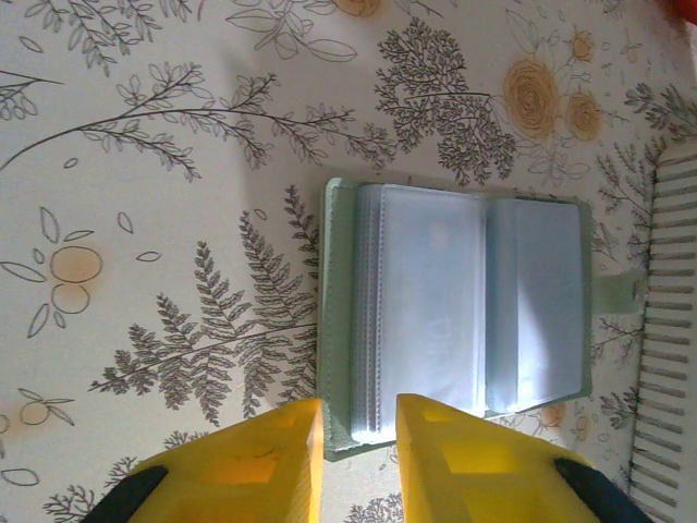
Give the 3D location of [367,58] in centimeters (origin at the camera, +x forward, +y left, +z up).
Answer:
(17.0, -0.6, 8.2)

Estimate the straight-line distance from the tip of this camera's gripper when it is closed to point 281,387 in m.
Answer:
0.07

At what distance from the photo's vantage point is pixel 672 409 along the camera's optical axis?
9.34 inches

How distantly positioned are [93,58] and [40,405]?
103mm

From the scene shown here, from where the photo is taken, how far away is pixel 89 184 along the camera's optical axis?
126 millimetres

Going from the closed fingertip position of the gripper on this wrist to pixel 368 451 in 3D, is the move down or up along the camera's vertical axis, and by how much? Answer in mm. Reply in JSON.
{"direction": "down", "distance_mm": 40}

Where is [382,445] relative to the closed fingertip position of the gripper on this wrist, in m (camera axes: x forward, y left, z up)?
(0.076, -0.010, -0.039)

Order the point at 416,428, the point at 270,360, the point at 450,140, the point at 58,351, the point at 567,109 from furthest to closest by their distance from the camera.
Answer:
the point at 567,109 > the point at 450,140 > the point at 270,360 > the point at 58,351 > the point at 416,428

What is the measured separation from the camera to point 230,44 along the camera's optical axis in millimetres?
145

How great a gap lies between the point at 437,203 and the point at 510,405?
0.318 ft

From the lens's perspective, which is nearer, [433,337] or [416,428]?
[416,428]

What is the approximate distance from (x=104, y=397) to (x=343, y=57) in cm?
14.6

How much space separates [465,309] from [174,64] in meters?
0.14

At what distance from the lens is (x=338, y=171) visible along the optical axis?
164mm

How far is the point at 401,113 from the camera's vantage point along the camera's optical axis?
0.582 ft

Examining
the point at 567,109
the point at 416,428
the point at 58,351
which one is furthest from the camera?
the point at 567,109

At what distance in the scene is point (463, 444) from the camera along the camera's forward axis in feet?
0.23

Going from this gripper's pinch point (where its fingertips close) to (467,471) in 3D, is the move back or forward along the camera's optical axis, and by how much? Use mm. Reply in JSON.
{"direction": "back", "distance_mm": 26}

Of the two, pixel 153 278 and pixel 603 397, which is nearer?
pixel 153 278

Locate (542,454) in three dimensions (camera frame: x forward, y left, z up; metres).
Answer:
(0.065, -0.029, -0.030)

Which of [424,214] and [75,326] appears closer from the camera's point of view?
[75,326]

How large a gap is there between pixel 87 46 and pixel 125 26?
0.01m

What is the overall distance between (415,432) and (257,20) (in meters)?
0.14

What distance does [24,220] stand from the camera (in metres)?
0.12

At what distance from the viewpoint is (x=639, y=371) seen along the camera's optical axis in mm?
257

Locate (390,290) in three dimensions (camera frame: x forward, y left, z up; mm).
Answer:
(158, -14, -10)

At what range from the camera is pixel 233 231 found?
0.477 feet
